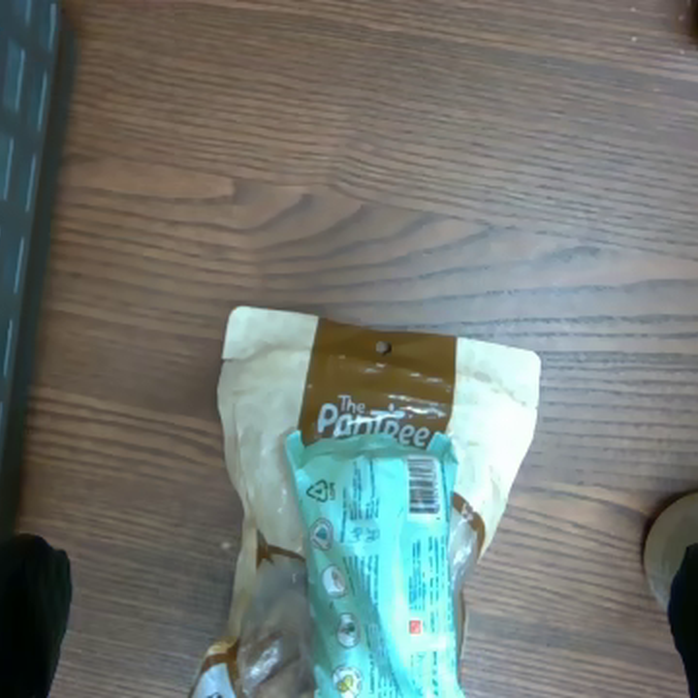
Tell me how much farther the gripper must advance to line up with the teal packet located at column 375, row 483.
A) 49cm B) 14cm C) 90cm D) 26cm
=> B
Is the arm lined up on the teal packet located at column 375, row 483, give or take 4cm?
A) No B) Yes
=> A
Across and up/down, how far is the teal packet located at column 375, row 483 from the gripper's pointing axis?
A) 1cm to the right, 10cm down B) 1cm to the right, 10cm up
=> A
